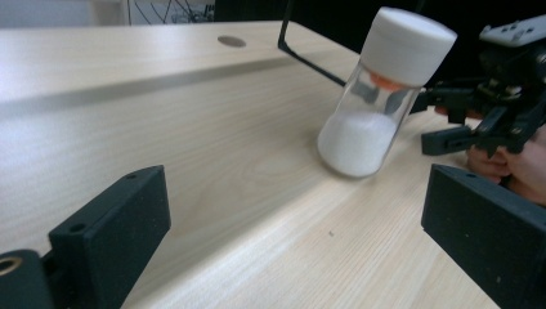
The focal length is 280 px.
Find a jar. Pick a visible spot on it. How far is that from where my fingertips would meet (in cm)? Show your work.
Where the fingertips would meet: pixel (296, 173), depth: about 11.4 cm
Jar: pixel (380, 103), depth: about 20.0 cm
Forward = object depth - fingertip depth = 20.0 - 11.4 = 8.6 cm
Right of the fingertips: about 6.7 cm
Down from the fingertips: about -4.4 cm
Total distance = sqrt(forward^2 + right^2 + down^2) = sqrt(8.6^2 + 6.7^2 + (-4.4)^2) = 11.8 cm
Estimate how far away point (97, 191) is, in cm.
16.5
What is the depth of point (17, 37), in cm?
27.6
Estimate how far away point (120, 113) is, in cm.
22.6
